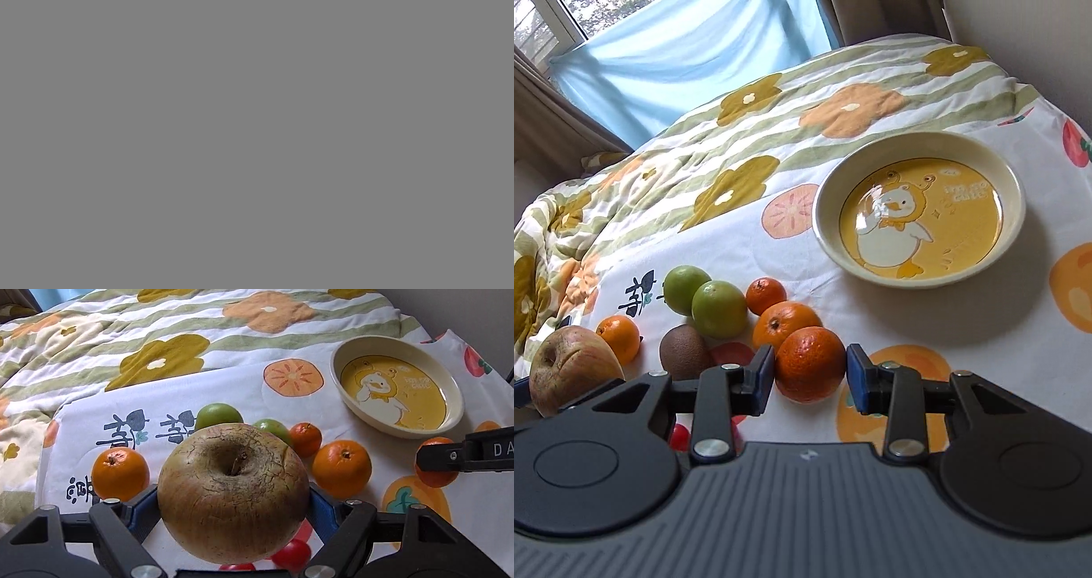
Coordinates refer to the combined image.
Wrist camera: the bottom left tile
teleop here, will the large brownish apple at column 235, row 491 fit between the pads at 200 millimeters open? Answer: Yes
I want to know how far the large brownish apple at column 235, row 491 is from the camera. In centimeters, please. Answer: It's 11.1 centimeters away.
